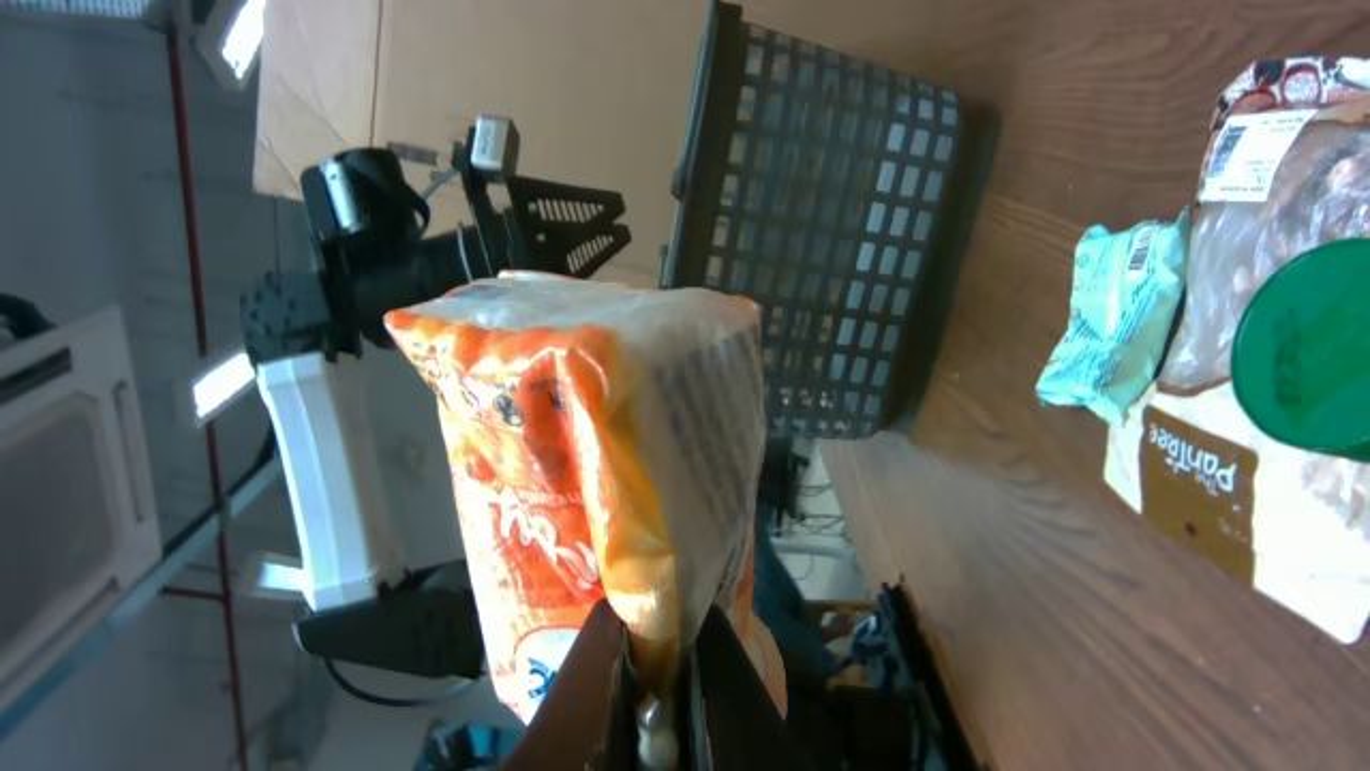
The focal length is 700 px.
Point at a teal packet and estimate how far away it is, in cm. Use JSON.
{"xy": [1129, 264], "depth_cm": 39.2}
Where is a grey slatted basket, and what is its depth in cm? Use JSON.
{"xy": [810, 180], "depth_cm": 61.2}
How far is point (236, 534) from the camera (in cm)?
322.6
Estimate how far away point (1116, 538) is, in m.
0.397
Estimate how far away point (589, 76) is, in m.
0.861
